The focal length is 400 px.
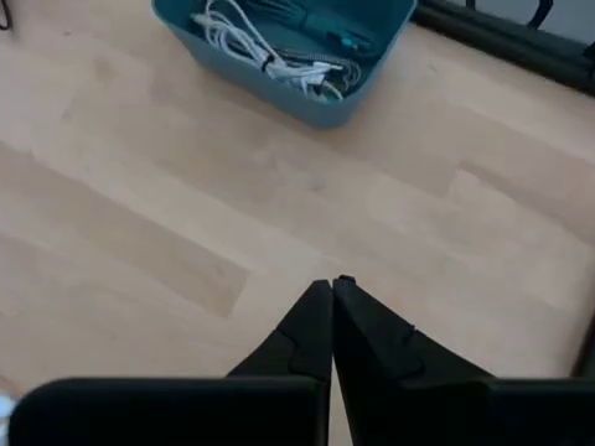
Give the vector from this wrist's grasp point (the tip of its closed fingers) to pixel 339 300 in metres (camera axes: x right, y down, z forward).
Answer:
(0.001, -0.002, -0.019)

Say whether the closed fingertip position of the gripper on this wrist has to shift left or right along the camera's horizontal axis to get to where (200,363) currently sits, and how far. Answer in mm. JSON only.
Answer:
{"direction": "left", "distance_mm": 95}

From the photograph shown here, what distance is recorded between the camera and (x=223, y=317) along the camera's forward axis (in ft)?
1.182

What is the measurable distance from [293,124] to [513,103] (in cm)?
21.5

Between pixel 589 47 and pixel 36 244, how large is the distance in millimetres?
568

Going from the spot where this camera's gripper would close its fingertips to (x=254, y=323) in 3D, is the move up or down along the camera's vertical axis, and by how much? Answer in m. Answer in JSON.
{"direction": "down", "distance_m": 0.072}

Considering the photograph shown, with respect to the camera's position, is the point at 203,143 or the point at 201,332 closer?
the point at 201,332

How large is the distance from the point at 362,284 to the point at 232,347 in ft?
0.425

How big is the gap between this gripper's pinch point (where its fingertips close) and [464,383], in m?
0.070

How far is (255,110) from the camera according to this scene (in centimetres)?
39.9

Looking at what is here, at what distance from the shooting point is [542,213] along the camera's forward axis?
14.52 inches

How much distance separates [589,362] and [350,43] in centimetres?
34.9

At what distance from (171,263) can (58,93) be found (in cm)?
22.1

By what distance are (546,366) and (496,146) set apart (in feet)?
0.657

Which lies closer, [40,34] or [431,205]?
[431,205]

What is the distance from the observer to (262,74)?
33.3 cm

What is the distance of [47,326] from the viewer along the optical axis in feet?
1.193

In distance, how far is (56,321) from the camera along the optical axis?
36.4 centimetres

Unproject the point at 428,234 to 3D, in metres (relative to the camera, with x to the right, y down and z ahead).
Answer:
(0.120, 0.011, 0.369)

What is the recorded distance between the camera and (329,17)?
400 mm

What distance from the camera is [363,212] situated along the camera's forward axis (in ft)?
1.231

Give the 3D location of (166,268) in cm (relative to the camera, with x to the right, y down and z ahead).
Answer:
(-12.2, 4.2, 37.1)

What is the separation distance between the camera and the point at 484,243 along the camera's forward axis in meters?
0.365

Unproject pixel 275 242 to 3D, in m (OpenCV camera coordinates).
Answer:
(-0.020, 0.018, 0.372)

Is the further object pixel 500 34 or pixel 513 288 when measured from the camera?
pixel 500 34
